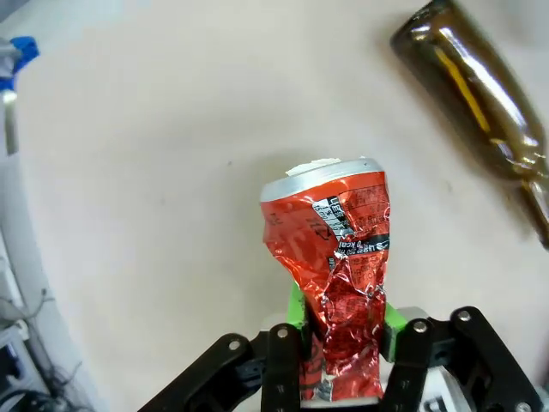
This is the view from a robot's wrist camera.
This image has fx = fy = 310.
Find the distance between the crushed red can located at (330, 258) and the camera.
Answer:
0.11 metres
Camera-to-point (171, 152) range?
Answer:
0.19 metres
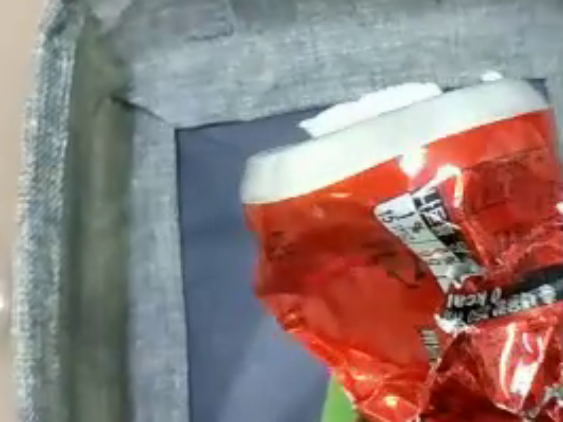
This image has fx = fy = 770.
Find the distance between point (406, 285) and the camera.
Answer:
0.11 metres
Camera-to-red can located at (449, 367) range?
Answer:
0.11 metres
